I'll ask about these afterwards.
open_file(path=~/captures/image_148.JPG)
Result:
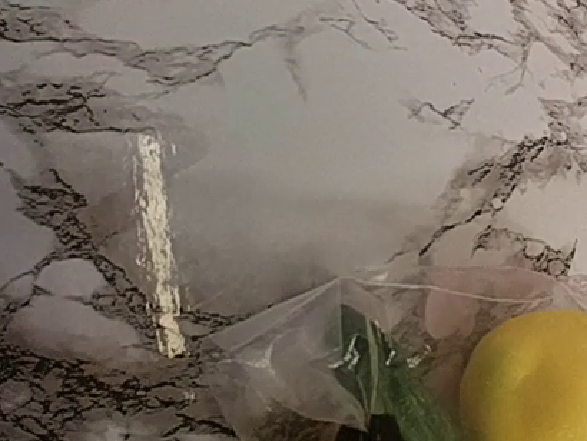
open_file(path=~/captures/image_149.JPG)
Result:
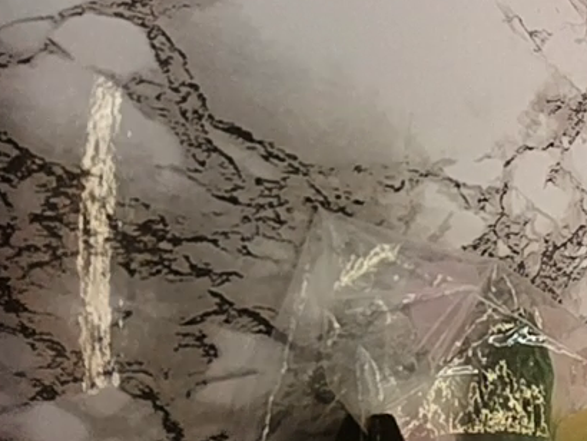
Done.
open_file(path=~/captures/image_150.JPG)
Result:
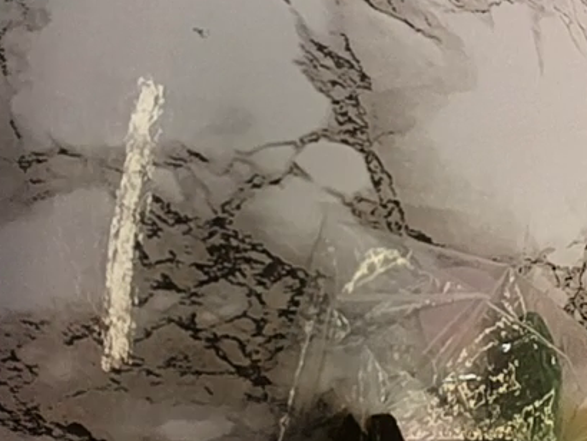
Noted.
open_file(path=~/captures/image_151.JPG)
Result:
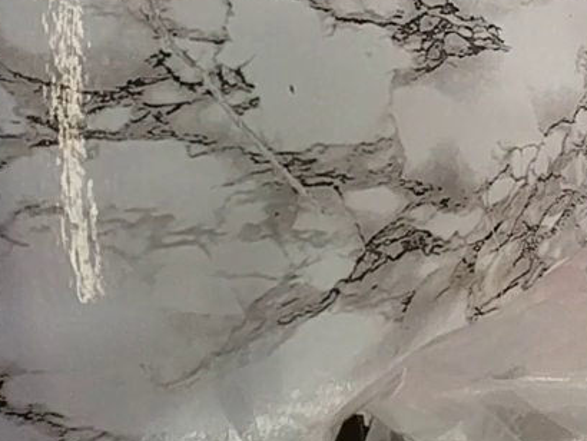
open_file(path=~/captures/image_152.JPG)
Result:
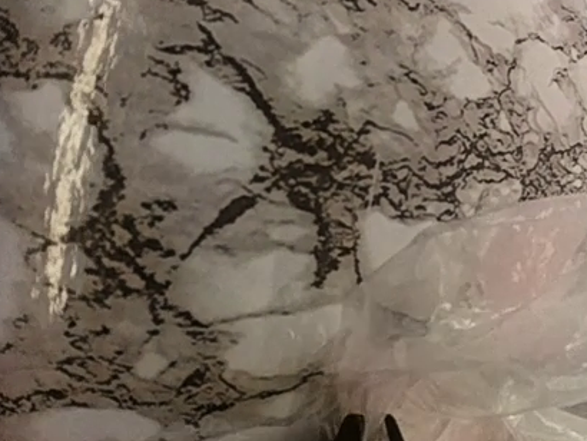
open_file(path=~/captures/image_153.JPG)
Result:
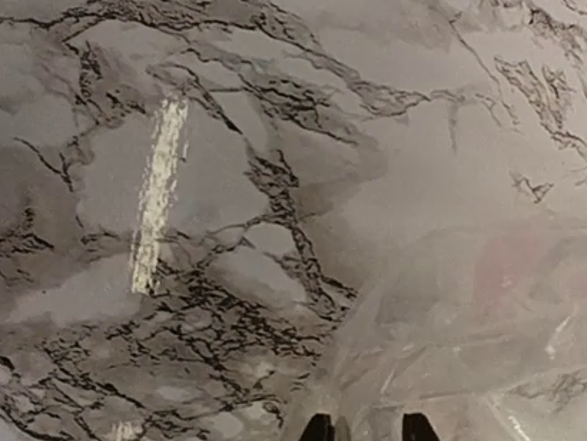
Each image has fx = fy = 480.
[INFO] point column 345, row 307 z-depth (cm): 16.9
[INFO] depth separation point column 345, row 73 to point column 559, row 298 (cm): 4.6
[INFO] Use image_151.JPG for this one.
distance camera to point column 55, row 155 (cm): 9.3
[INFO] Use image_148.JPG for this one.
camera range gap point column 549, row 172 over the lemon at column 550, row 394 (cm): 7.9
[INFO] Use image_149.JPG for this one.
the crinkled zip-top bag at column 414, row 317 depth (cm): 10.9
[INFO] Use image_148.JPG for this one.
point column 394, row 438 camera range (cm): 8.1
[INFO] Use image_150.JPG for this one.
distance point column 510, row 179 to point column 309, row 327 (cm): 7.4
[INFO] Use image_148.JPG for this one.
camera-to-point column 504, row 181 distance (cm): 18.6
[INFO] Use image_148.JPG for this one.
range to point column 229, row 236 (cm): 13.7
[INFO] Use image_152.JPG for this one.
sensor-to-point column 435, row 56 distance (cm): 10.0
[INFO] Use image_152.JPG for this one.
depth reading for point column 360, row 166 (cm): 9.1
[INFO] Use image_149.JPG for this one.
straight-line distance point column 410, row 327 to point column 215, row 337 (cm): 4.7
